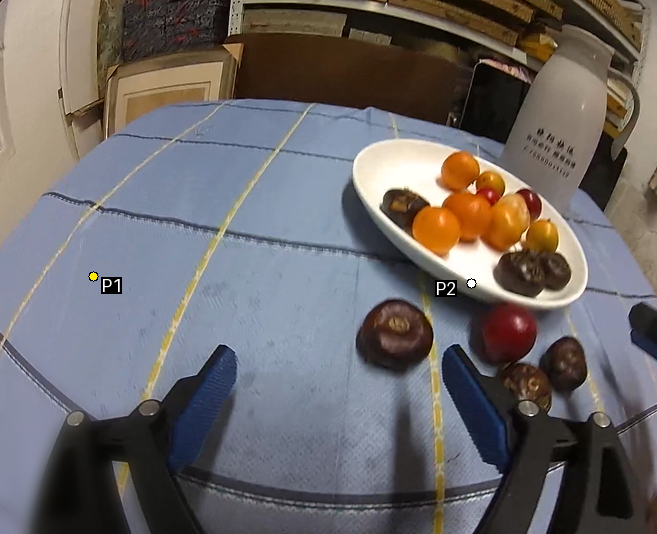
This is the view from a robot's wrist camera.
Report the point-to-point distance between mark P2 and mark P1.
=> 0.267 m.
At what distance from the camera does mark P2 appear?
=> 0.161 m.
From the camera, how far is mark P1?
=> 0.168 m.
